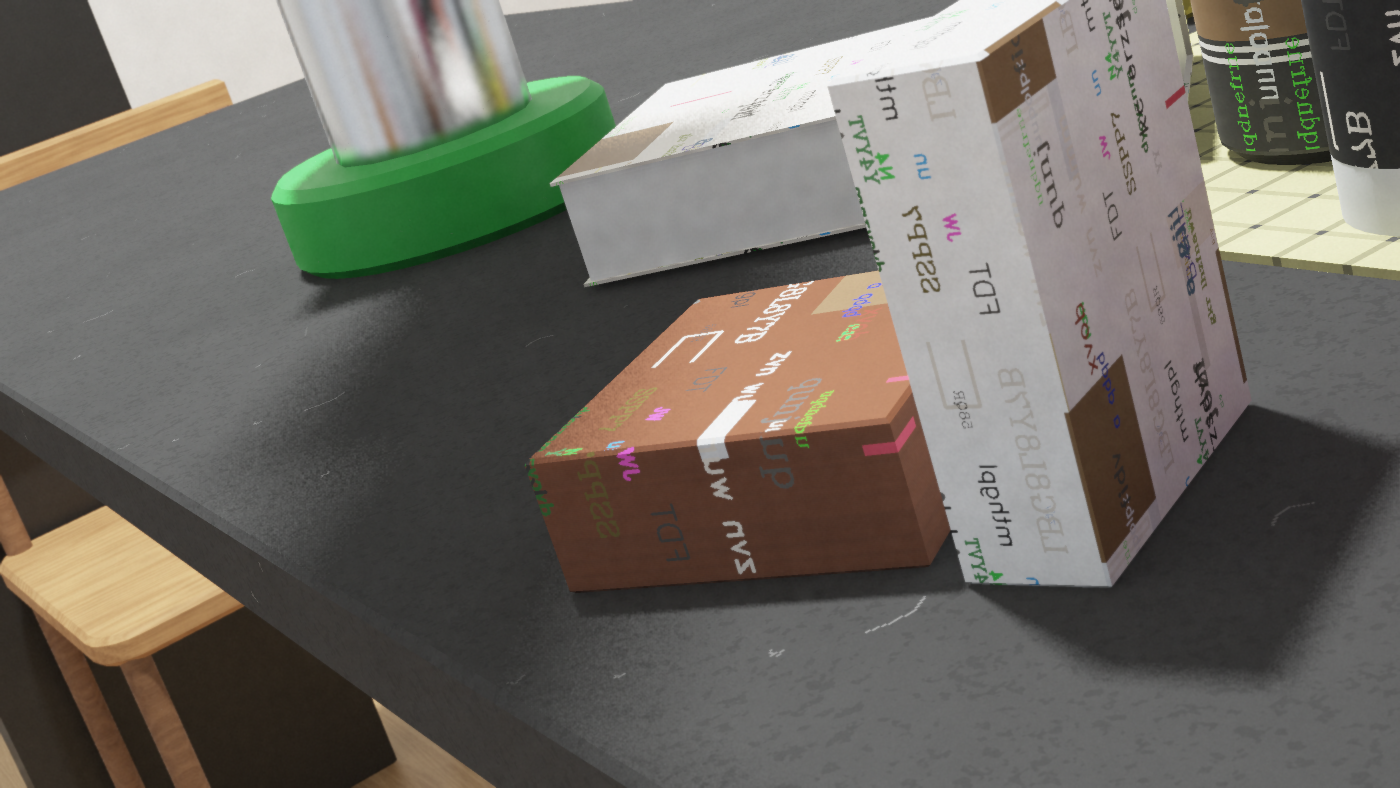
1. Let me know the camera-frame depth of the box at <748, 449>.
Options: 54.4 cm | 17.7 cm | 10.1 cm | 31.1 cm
31.1 cm
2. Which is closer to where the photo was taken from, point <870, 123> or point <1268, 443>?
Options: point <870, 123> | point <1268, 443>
point <870, 123>
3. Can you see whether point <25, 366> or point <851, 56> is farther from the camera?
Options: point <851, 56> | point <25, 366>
point <25, 366>
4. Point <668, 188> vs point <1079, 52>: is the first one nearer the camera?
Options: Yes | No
No
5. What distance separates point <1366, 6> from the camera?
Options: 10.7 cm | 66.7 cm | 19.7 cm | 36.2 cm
36.2 cm
